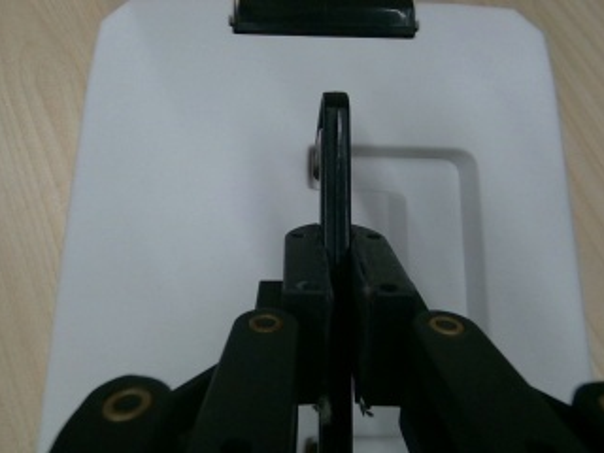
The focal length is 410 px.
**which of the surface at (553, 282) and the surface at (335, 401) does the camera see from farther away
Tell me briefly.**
Looks like the surface at (553, 282).

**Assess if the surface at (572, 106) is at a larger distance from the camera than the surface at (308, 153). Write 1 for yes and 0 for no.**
1

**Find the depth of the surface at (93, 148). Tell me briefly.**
I'd estimate 0.147 m.

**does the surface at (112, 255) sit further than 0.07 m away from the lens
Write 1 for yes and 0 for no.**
1

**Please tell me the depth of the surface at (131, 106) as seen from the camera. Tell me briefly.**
I'd say 0.149 m.

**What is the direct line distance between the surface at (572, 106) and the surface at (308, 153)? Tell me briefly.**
I'd say 0.129 m.

